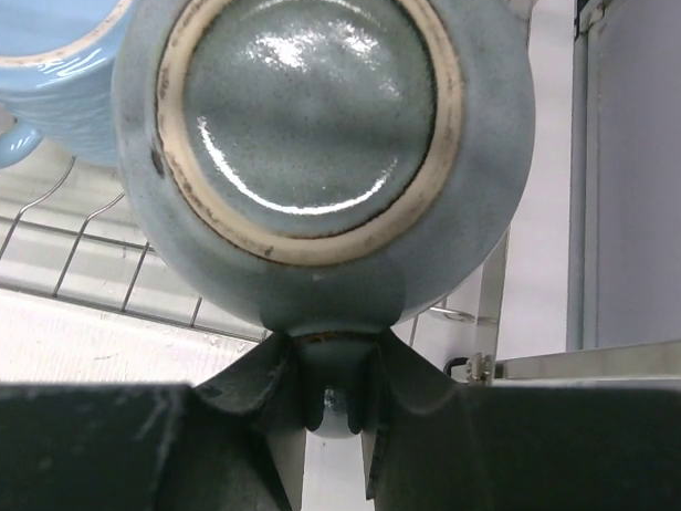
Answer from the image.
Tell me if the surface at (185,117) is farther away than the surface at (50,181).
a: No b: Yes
a
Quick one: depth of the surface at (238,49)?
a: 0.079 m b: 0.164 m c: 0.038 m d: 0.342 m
a
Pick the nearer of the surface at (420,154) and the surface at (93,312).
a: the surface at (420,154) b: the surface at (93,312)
a
